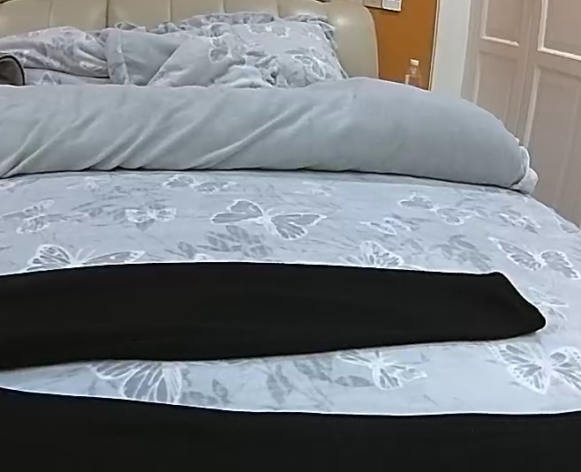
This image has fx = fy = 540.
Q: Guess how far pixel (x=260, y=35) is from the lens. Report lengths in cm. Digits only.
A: 152.0
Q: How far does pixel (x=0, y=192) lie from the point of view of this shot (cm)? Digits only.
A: 81.1
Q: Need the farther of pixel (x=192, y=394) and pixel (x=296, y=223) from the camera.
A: pixel (x=296, y=223)
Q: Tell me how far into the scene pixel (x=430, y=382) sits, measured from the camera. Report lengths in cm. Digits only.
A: 41.9
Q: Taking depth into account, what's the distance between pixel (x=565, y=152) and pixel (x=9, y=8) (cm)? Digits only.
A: 194.0
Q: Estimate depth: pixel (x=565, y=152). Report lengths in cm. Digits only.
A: 175.5
